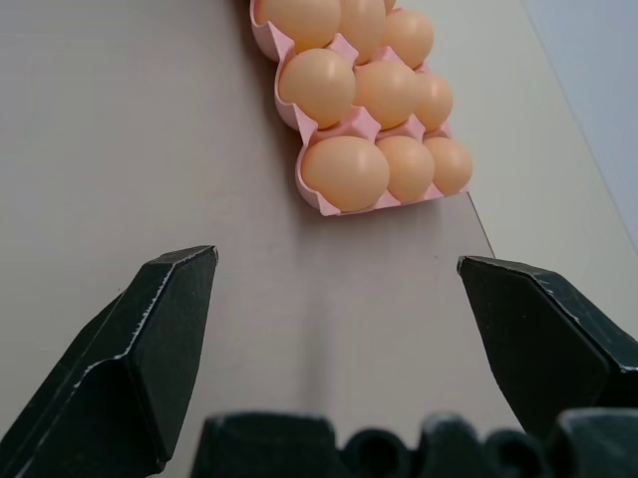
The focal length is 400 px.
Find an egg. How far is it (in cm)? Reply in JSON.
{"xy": [344, 168], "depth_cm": 19.6}
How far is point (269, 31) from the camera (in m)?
0.20
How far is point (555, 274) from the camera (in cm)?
7.1
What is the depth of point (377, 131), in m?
0.23
